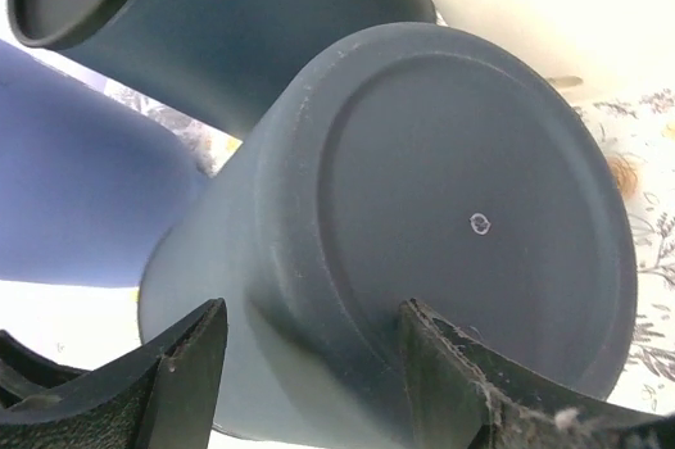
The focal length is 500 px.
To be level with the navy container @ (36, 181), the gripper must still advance 228 mm.
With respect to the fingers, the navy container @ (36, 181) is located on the left.
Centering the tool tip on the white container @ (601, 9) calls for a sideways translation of 159 mm to the right.
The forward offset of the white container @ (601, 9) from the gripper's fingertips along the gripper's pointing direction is 196 mm.
